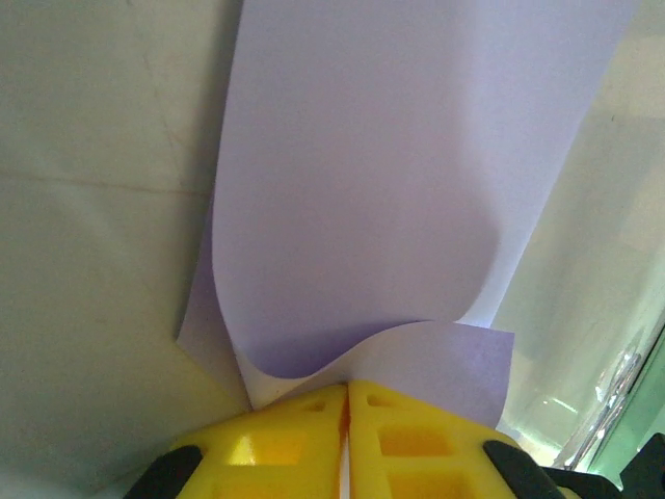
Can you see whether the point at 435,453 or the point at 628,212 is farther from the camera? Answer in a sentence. The point at 628,212 is further.
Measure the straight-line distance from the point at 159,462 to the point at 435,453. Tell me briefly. 4.4 cm or so.
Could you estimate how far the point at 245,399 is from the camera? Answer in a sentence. I'd say 7.5 cm.
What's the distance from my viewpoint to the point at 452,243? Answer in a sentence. It's 9.7 cm away.
